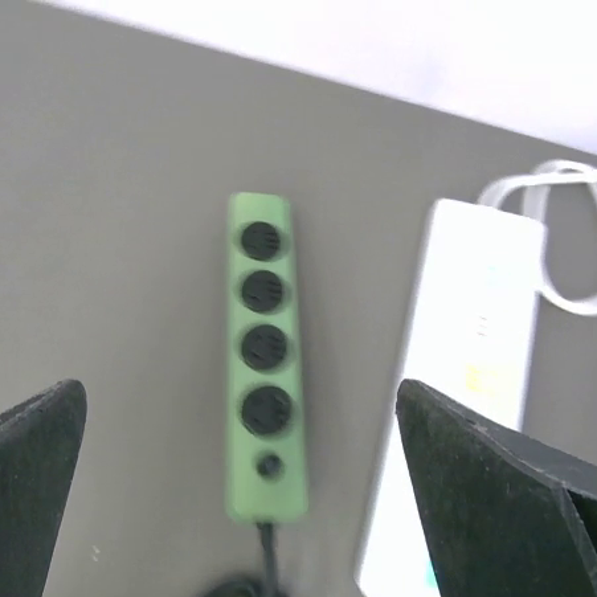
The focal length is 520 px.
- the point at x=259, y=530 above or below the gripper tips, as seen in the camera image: below
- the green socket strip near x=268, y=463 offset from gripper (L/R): 1.3 cm to the right
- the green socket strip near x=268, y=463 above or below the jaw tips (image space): below
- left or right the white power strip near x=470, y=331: right
